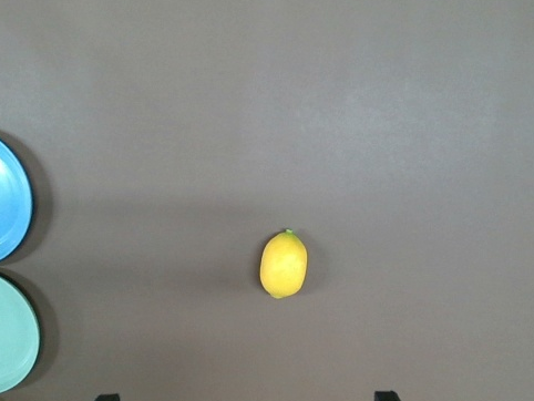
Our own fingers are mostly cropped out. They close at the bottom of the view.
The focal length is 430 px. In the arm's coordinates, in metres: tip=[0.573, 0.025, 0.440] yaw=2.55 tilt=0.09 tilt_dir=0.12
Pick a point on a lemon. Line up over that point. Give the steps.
Lemon: at (283, 265)
Spot straight below the gripper: (287, 233)
Offset right in the image ~ -0.005 m
Offset up in the image ~ -0.037 m
Image right, in the arm's axes = (cos(yaw), sin(yaw)) = (cos(2.55), sin(2.55)) = (-0.830, 0.558)
Image up, in the arm's axes = (-sin(yaw), cos(yaw)) = (-0.558, -0.830)
Move = offset right * image right + offset up * image up = -0.005 * (-0.830, 0.558) + (-0.037) * (-0.558, -0.830) = (0.025, 0.028) m
New position = tip + move = (0.573, 0.025) + (0.025, 0.028) = (0.598, 0.053) m
Length of the move = sqrt(0.025**2 + 0.028**2) = 0.038 m
Lined up to begin with (within 0.02 m)? 0.038 >= 0.02, so no
